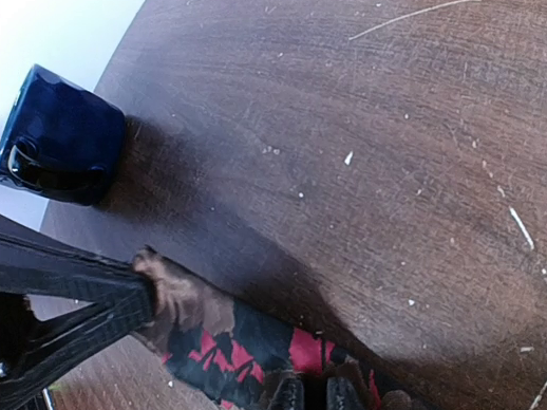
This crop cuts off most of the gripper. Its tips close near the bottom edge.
The dark blue mug located at (62,141) is positioned to the gripper's left.
Ignoring sideways offset, the dark blue mug located at (62,141) is ahead of the fingertips along the approach axis by 12.7 cm.
In end-effector coordinates, the vertical delta from the gripper's pointing axis to the dark blue mug located at (62,141) is 4.7 cm up.
